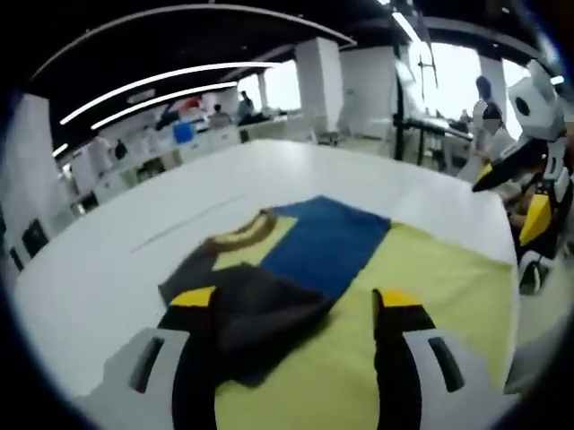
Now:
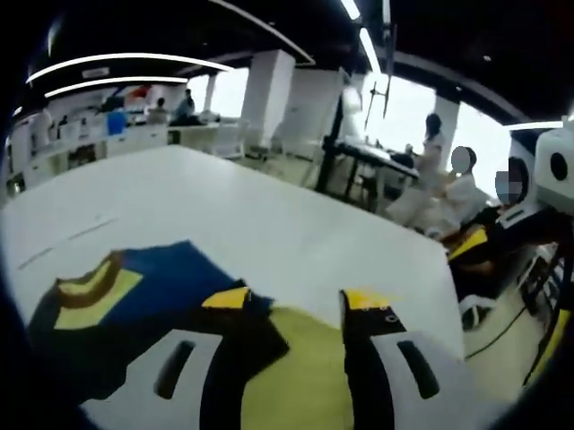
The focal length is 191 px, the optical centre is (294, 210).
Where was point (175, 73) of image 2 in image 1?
[222, 79]
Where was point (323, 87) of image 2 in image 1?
[371, 65]
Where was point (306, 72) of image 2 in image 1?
[351, 53]
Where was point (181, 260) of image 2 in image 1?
[322, 207]
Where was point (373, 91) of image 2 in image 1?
[421, 64]
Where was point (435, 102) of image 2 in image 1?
[480, 63]
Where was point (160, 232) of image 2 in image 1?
[295, 195]
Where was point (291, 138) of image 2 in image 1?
[355, 119]
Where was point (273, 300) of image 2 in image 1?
[390, 221]
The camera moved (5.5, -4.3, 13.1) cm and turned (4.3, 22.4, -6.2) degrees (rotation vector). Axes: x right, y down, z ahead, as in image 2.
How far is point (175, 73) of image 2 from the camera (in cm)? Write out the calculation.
Match in image 1: (222, 79)
Lens distortion: too large to triangulate
Estimated depth ~ 413.1 cm
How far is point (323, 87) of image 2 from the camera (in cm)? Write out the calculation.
Match in image 1: (371, 65)
Lens distortion: too large to triangulate
Estimated depth ~ 397.1 cm
